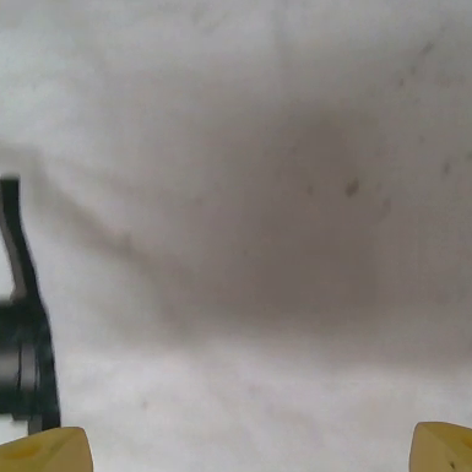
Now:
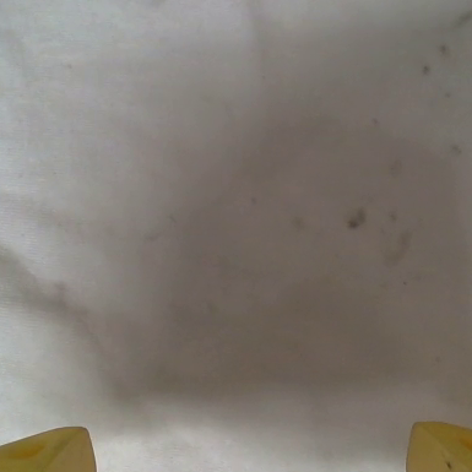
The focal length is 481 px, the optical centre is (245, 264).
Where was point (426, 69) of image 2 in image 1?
[401, 83]
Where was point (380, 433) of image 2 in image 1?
[370, 346]
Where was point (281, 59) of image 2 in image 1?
[298, 73]
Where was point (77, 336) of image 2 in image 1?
[139, 275]
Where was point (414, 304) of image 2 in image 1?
[394, 250]
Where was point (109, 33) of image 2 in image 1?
[171, 51]
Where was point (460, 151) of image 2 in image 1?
[425, 140]
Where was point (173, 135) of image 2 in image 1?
[218, 125]
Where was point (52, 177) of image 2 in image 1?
[123, 154]
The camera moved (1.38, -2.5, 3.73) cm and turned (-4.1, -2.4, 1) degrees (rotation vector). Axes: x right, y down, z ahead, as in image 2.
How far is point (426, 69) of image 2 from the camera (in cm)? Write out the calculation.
In image 1: (401, 83)
Lens distortion: small
With the camera's turn undone = (401, 83) rotated by (4.1, 2.4, -1) degrees = (425, 36)
Parallax in y = 36 − 69 = -33 px
Pixels from centre = 36 − 264 = -228 px
Depth = (focal length × move down − pixels from centre × move ahead) ÷ parallax = (481 × (-2.5) − (-228) × 3.73) ÷ (-33) = (-1202.5 − (-850.44)) ÷ (-33) = -352.06 ÷ (-33) = 10.7 cm
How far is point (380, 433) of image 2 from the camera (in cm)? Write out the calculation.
In image 1: (370, 346)
Lens distortion: small
With the camera's turn undone = (370, 346) rotated by (4.1, 2.4, -1) degrees = (392, 309)
Parallax in y = 309 − 433 = -124 px
Pixels from centre = 309 − 264 = 45 px
Depth = (focal length × move down − pixels from centre × move ahead) ÷ parallax = (481 × (-2.5) − 45 × 3.73) ÷ (-124) = (-1202.5 − 167.85) ÷ (-124) = -1370.35 ÷ (-124) = 11.1 cm
